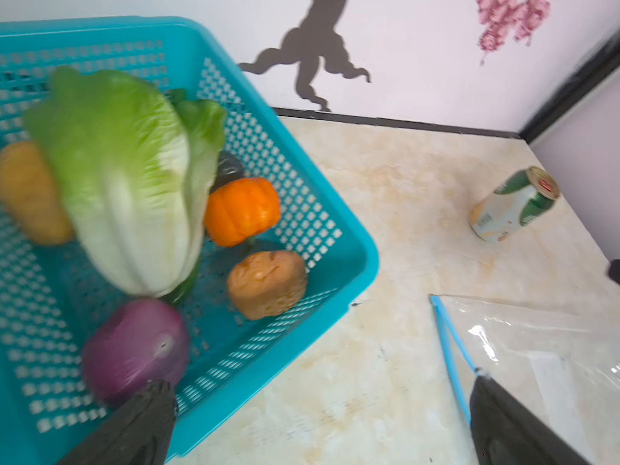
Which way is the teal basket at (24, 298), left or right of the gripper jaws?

left

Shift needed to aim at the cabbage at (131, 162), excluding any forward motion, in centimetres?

left 14.6 cm; up 1.7 cm

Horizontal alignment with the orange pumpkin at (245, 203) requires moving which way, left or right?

left

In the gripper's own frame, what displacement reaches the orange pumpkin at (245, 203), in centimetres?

left 6.6 cm; down 2.8 cm; forward 20.7 cm

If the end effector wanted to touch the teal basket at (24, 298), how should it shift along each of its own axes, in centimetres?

left 20.3 cm; down 5.4 cm; forward 11.0 cm

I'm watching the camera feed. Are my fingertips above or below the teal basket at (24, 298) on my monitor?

below

